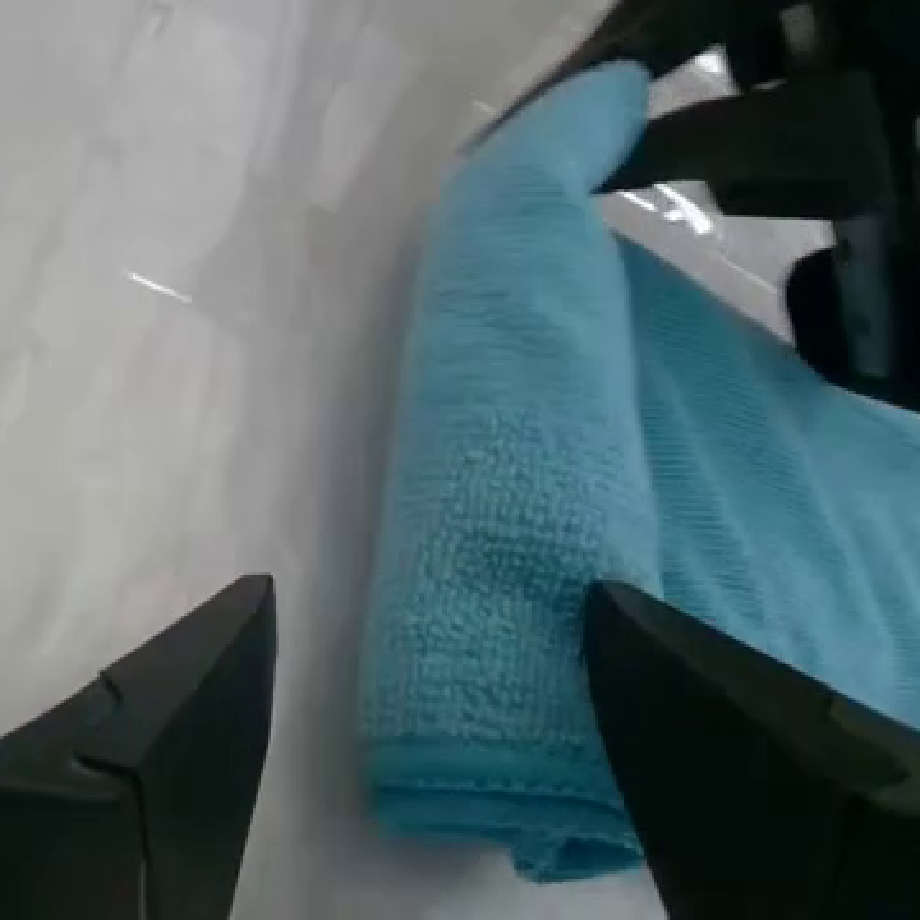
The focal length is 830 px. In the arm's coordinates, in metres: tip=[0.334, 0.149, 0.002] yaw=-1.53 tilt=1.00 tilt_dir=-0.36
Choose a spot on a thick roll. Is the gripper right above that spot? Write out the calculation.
Thick roll: at (507, 553)
Spot straight below the gripper: (427, 611)
Error right in the image ≈ 0.009 m
Error up in the image ≈ 0.008 m
Image right, in the arm's axes = (cos(yaw), sin(yaw)) = (cos(-1.53), sin(-1.53)) = (0.041, -0.999)
Image up, in the arm's axes = (-sin(yaw), cos(yaw)) = (0.999, 0.041)
Move = error right * image right + error up * image up = 0.009 * (0.041, -0.999) + 0.008 * (0.999, 0.041) = (0.008, -0.009) m
Target = tip + move = (0.334, 0.149) + (0.008, -0.009) = (0.342, 0.140) m
Distance to move = sqrt(0.008^2 + (-0.009)^2) = 0.012 m
Lined up (within 0.02 m)? 0.012 < 0.02, so yes
